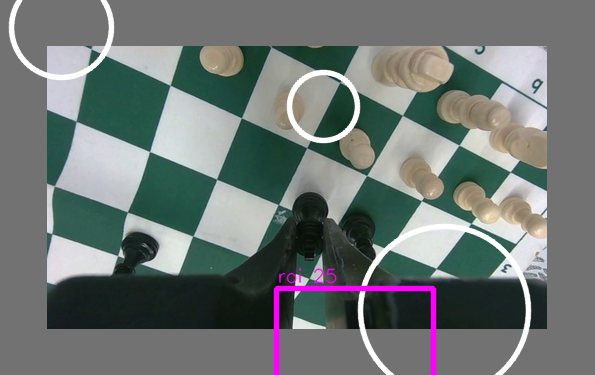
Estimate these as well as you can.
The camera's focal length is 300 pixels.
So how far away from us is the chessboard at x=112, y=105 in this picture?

6.0 inches

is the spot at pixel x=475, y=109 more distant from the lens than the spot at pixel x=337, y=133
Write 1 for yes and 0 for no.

0

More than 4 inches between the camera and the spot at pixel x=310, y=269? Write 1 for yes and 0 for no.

1

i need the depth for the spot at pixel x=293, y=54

5.6 inches

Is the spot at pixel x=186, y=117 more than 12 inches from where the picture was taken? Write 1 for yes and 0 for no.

0

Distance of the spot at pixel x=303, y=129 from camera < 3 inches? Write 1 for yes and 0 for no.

0

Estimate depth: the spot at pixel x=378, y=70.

5.5 inches

